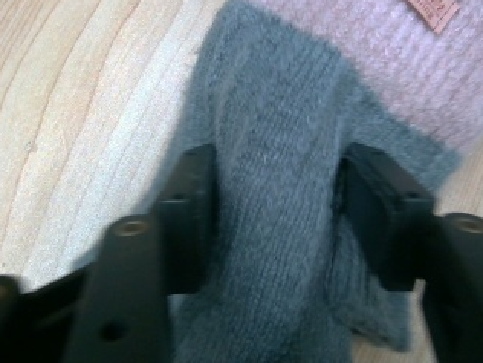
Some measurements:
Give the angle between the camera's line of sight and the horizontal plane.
Approx. 80 deg

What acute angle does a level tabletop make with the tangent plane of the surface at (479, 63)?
Approx. 9 deg

